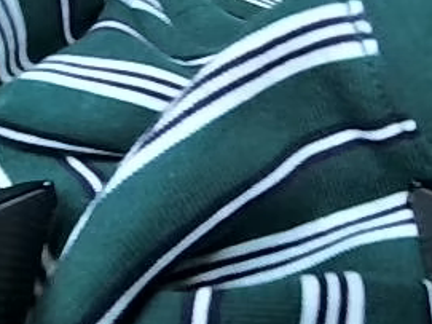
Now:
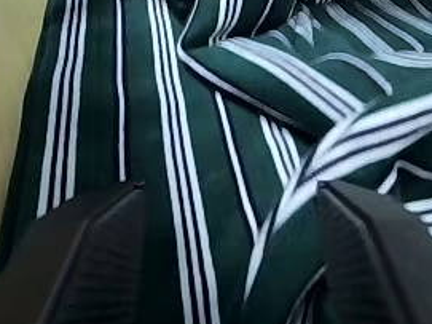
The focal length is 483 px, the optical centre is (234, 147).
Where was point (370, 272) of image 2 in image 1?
on the gripper
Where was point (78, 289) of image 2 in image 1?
on the gripper
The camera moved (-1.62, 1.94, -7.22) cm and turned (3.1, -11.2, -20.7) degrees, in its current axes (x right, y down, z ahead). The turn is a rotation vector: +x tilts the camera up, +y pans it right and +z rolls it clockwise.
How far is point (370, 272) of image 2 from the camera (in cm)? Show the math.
In image 1: it moves with the camera, so can't triangulate
Estimated depth: about 7.0 cm
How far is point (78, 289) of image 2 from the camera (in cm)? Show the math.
In image 1: it moves with the camera, so can't triangulate
Estimated depth: about 6.8 cm
